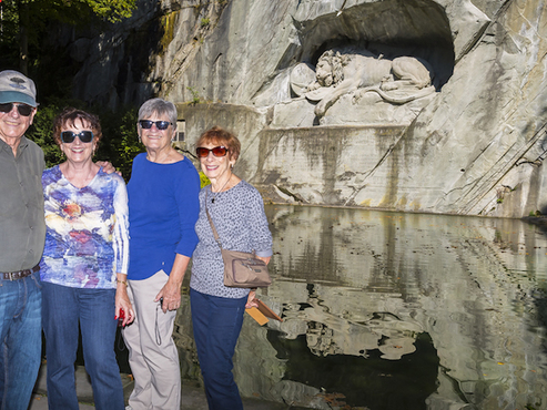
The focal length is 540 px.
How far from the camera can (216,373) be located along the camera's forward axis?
9.64ft

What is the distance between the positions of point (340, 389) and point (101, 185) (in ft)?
8.70

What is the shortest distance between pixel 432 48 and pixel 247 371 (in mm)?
23595

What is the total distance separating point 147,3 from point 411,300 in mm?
28830

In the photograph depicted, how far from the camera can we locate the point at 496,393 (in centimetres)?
444

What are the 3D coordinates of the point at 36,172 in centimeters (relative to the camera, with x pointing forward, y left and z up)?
(292, 133, 18)

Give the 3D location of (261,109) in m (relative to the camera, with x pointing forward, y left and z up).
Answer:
(26.82, 0.63, 4.77)

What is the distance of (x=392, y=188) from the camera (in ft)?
74.9

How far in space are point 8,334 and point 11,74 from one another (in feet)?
4.56

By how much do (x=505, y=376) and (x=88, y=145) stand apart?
401 centimetres

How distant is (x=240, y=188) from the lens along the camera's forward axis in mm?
3120

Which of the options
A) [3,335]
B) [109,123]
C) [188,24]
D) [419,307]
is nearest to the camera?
[3,335]

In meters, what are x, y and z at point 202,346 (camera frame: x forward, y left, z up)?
(3.03, 0.41, -0.81)

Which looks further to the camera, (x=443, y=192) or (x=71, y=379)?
(x=443, y=192)

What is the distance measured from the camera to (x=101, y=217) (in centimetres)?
298

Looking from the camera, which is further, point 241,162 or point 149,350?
point 241,162

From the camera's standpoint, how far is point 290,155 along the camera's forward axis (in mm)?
24921

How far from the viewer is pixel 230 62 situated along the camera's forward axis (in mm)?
27798

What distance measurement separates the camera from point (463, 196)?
21638 millimetres

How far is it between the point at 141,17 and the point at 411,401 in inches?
1238

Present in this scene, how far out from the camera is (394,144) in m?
22.8

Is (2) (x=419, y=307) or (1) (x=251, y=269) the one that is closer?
(1) (x=251, y=269)

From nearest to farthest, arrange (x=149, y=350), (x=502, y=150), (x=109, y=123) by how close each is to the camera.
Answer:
(x=149, y=350)
(x=502, y=150)
(x=109, y=123)
